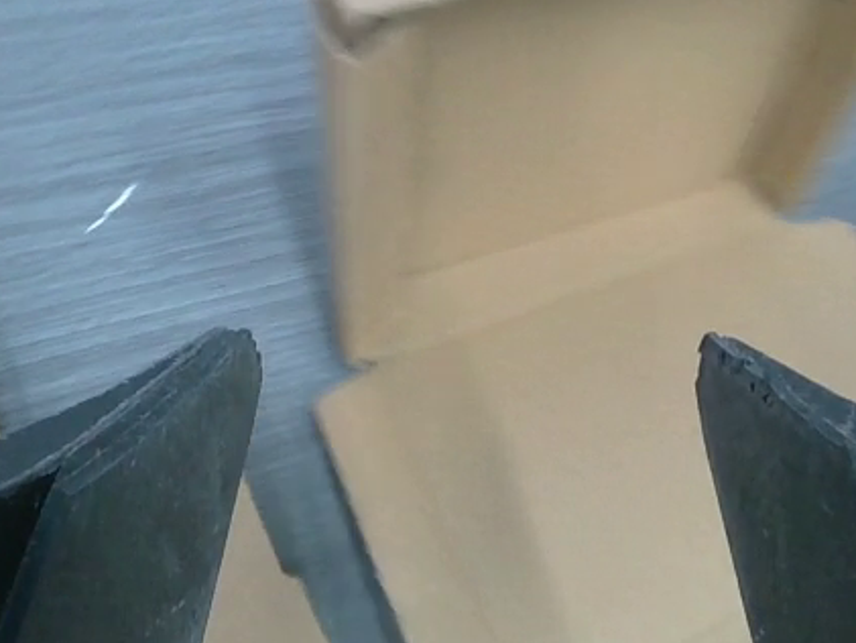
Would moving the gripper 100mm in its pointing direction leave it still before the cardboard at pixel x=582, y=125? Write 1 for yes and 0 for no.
1
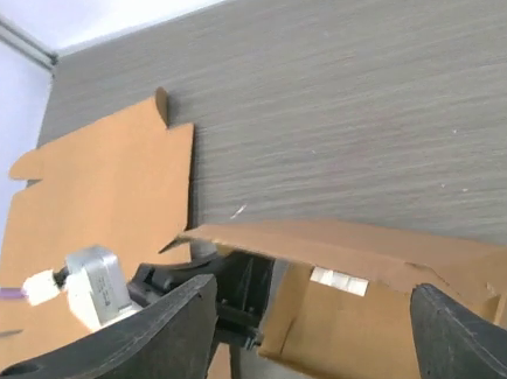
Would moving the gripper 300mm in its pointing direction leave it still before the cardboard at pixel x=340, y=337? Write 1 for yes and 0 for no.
0
